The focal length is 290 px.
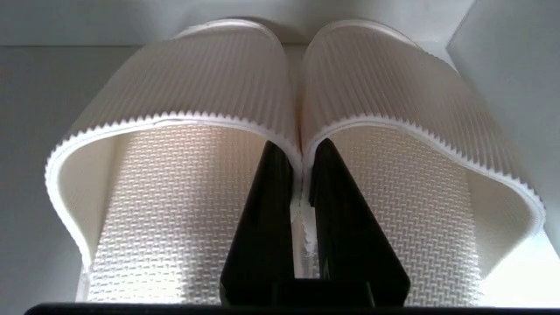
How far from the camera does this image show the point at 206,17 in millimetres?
219

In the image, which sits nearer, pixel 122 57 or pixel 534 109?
pixel 534 109

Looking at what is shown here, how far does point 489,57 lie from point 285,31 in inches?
5.61

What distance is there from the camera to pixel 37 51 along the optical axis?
22.1 centimetres

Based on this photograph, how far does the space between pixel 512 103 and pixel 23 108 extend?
1.004 ft

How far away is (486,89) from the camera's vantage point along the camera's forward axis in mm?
184

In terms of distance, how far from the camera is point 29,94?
0.196 m

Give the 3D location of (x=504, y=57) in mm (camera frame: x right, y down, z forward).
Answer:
(136, -60, 170)

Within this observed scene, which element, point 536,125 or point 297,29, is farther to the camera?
point 297,29

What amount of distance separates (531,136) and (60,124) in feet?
0.908

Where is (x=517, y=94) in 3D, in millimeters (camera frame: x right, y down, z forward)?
(136, -36, 160)

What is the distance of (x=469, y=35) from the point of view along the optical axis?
0.201 metres

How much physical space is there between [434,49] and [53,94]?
0.288 m

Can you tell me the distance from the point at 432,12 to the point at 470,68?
55mm

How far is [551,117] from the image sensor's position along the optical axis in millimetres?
140

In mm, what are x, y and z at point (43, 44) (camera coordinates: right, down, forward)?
(-191, -92, 231)

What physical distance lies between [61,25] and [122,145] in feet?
0.487

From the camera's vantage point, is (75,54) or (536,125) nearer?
(536,125)

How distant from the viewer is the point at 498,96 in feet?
0.572

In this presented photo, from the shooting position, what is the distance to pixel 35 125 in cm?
18.0

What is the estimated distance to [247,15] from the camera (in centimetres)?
21.7
